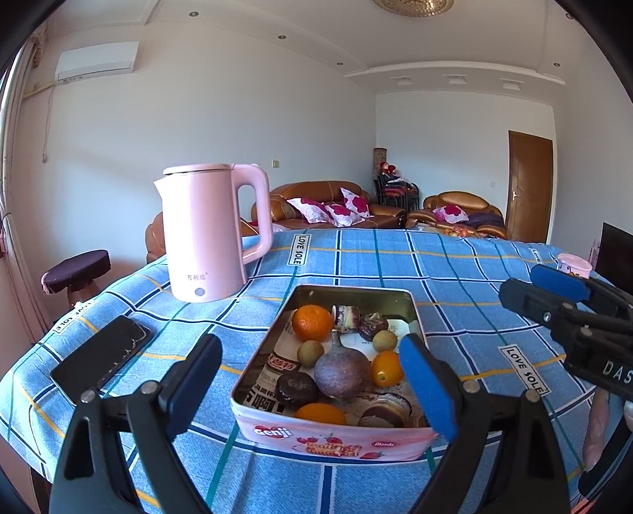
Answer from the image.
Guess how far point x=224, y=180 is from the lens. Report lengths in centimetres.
34.2 cm.
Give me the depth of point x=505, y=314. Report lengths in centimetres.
29.8 cm.
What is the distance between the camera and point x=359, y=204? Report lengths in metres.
3.221 m.
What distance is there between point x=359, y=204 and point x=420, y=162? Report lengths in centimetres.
178.6 cm.
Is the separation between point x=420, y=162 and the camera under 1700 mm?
No.
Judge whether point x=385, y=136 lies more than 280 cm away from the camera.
Yes.
